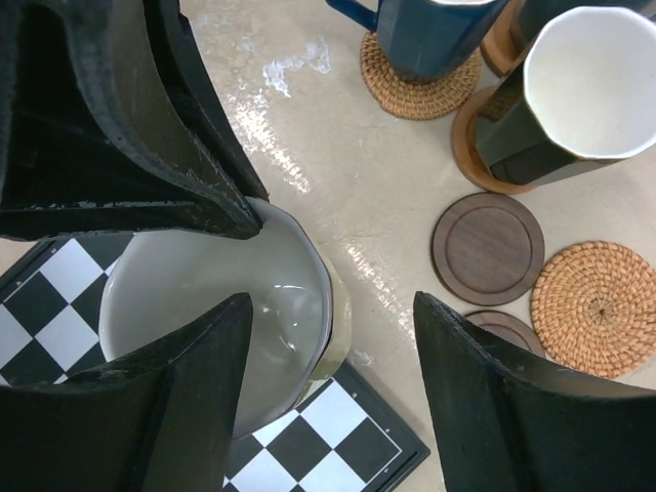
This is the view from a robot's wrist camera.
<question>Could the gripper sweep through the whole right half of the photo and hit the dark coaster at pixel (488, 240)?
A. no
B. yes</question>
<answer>B. yes</answer>
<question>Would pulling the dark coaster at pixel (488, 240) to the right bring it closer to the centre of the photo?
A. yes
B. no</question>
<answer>B. no</answer>
